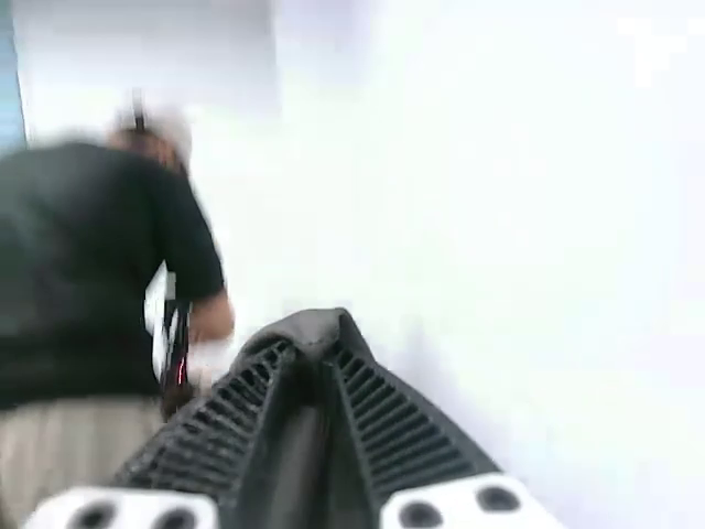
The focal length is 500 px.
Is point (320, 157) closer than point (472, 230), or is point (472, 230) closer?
point (472, 230)

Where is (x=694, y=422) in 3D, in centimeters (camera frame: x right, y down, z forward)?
(34.5, 16.4, 49.5)

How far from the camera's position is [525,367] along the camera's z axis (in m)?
0.693

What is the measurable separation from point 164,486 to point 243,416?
0.019 m

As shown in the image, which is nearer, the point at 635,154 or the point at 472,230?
the point at 635,154

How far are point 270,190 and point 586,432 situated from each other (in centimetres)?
130.9

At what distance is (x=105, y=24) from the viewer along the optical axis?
237.4 centimetres

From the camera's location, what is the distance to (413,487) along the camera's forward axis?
0.081 meters

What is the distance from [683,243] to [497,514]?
509mm

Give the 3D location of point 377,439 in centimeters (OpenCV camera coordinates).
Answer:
(0.6, 3.3, 9.1)

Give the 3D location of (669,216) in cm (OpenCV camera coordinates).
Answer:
(31.5, -3.9, 49.0)

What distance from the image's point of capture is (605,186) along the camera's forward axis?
0.549 meters

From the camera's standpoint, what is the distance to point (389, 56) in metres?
0.936

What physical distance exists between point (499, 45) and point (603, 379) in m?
0.444

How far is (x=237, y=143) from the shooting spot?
2377mm

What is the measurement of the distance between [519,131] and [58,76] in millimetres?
2427

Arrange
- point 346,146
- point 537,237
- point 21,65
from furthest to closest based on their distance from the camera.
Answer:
1. point 21,65
2. point 346,146
3. point 537,237

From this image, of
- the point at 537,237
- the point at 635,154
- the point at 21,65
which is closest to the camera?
the point at 635,154

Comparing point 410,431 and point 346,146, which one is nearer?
point 410,431

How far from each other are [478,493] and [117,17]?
9.208 ft

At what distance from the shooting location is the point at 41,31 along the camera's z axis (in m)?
2.363

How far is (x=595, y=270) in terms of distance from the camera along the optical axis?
1.878 ft

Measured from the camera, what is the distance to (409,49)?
2.847 feet
